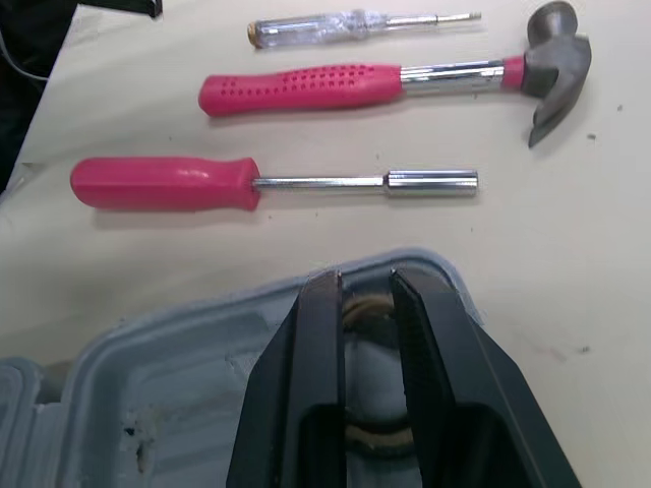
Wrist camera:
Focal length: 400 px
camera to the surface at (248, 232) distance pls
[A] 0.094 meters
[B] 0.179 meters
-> [B]
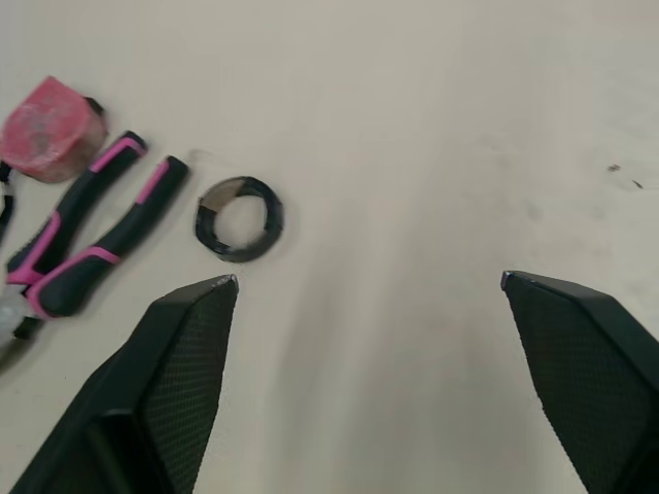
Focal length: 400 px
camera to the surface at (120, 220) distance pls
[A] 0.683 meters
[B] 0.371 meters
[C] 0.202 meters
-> [C]
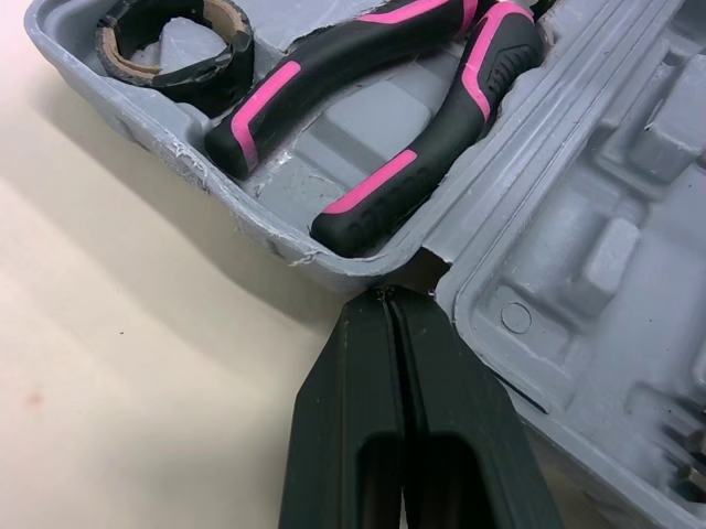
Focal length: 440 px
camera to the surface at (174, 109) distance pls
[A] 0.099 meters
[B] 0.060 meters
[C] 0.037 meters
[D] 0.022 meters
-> [A]
